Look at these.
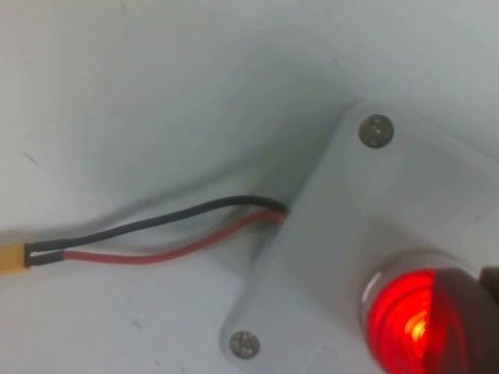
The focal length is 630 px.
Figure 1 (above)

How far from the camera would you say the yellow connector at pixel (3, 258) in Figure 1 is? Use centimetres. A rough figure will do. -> Approximately 23 centimeters.
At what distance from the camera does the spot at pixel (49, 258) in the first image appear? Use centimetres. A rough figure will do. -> I'd estimate 23 centimeters.
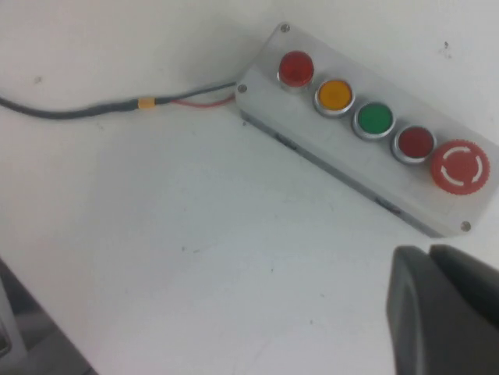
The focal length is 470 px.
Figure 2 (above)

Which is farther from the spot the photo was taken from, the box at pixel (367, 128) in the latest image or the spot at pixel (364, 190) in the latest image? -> The farther one is the spot at pixel (364, 190) in the latest image.
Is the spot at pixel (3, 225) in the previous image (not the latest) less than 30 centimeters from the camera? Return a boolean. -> True
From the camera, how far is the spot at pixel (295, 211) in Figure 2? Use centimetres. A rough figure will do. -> Estimated at 41 centimeters.
